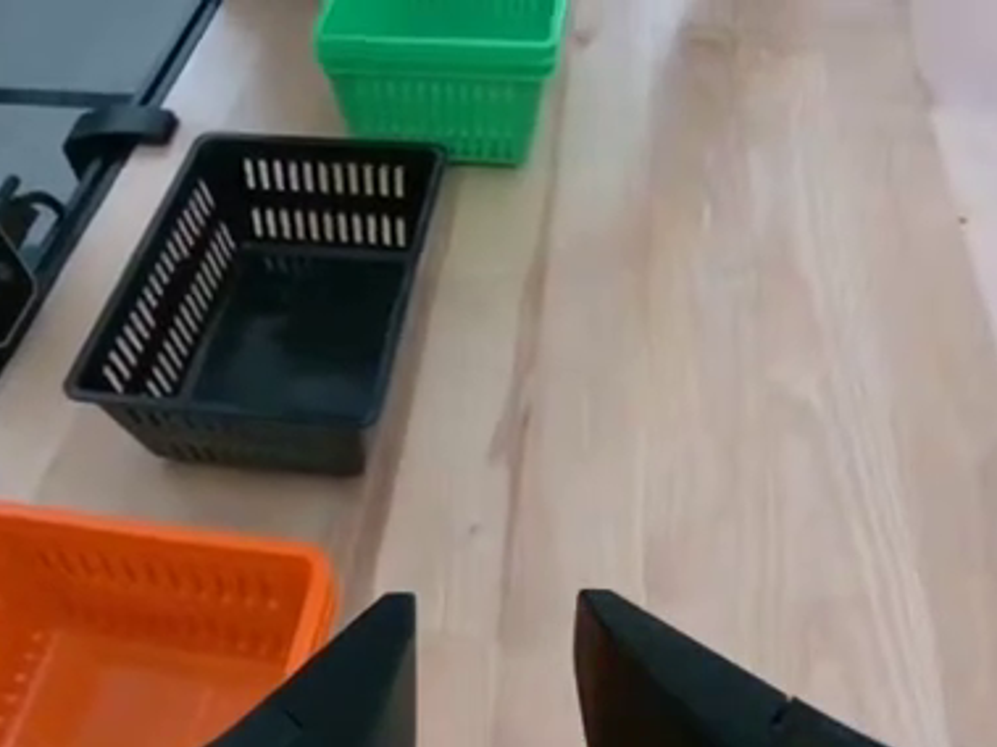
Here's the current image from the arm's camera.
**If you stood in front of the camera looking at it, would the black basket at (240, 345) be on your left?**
no

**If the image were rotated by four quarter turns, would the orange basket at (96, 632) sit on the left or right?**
left

